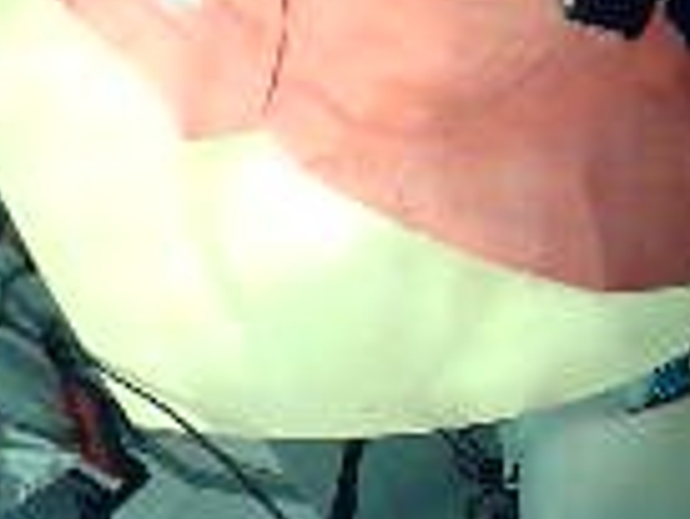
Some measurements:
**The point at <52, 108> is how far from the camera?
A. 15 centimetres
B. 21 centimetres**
B. 21 centimetres

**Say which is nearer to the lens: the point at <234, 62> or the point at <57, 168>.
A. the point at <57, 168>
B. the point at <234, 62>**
B. the point at <234, 62>

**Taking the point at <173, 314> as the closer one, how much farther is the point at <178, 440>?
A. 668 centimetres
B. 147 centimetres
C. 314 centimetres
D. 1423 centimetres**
B. 147 centimetres

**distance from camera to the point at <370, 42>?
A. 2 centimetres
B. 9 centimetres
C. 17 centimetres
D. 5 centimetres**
C. 17 centimetres

